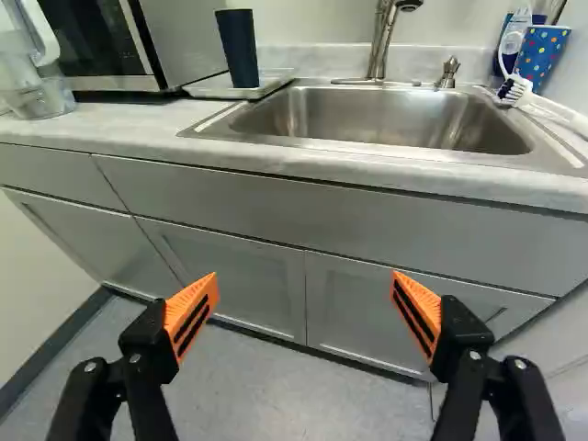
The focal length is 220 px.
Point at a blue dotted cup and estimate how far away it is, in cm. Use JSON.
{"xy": [544, 41], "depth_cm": 44.8}
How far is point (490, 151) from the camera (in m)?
0.432
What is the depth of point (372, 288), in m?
0.487
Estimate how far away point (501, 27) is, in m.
0.576
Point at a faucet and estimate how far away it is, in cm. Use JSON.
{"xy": [382, 23], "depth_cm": 53.1}
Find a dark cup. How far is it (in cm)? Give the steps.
Position in the image: (235, 22)
Edges: (224, 50), (254, 47)
Size in the image = √((254 - 224)² + (50 - 47)²) = 30 px
True size ≈ 7.3 cm
Distance from the camera = focal length · true size / size in the image = 220 · 7.3 / 30 = 53.5 cm
